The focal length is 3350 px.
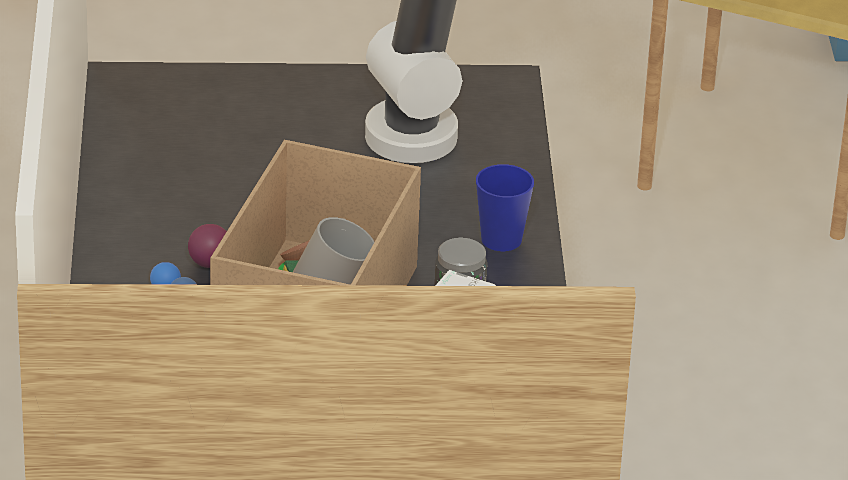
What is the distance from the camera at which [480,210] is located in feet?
15.564

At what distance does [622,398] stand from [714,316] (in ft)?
6.558

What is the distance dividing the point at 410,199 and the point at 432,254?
0.167 metres

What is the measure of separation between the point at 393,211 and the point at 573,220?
172.6cm

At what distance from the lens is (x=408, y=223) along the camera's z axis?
4627 millimetres

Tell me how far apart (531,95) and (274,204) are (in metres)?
0.594

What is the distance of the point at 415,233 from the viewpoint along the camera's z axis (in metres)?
4.681

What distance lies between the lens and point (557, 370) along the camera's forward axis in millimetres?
4003

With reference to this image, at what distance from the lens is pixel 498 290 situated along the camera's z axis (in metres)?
3.944

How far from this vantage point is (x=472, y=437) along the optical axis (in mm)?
4058

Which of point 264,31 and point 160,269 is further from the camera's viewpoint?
point 264,31

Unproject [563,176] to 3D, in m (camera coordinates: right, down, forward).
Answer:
(0.265, -0.121, 6.356)

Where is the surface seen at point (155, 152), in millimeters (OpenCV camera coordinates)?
(-397, -129, 4942)

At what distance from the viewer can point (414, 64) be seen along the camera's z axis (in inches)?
190.87

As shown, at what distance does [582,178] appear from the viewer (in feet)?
20.843

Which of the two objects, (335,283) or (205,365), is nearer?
(205,365)

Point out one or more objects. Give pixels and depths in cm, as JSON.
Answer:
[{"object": "ball", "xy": [205, 243], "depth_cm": 467.0}]

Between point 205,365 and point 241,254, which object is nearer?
point 205,365
